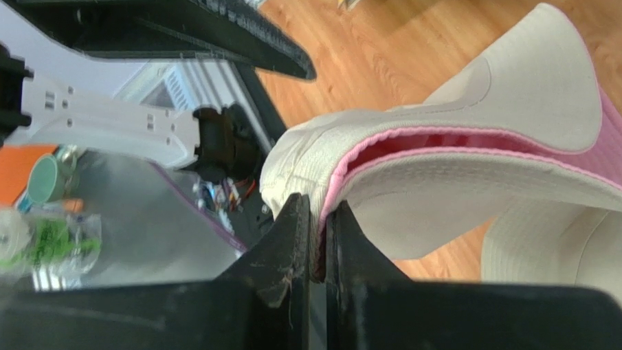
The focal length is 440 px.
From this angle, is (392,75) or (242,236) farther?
(242,236)

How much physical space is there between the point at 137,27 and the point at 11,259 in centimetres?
74.1

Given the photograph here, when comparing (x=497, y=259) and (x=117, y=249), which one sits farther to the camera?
(x=117, y=249)

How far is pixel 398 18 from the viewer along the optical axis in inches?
23.95

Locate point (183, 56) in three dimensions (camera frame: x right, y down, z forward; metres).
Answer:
(-0.037, -0.035, 0.130)

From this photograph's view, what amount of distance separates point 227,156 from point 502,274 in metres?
0.363

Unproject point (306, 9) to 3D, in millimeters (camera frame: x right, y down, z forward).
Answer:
(-7, -262, 689)

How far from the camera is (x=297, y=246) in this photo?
0.318 ft

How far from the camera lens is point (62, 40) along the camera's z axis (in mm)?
133

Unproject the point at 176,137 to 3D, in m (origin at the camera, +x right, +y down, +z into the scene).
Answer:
(-0.160, -0.045, 0.534)

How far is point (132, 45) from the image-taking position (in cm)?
13.3

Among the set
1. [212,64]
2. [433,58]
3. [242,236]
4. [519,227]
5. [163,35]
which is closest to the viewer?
[163,35]

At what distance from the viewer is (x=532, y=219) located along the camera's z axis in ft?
1.178

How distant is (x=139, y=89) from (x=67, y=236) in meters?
0.297

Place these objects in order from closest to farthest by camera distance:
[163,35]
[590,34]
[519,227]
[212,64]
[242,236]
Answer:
[163,35] < [519,227] < [590,34] < [242,236] < [212,64]

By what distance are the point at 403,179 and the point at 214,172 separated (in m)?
0.476

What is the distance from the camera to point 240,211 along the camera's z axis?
2.255 feet

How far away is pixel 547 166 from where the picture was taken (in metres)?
0.139

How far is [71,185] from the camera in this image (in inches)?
34.71

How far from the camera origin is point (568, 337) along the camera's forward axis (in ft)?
0.103

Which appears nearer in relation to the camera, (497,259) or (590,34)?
(497,259)

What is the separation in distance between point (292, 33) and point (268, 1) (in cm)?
8.7

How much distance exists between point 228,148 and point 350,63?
21.4 centimetres
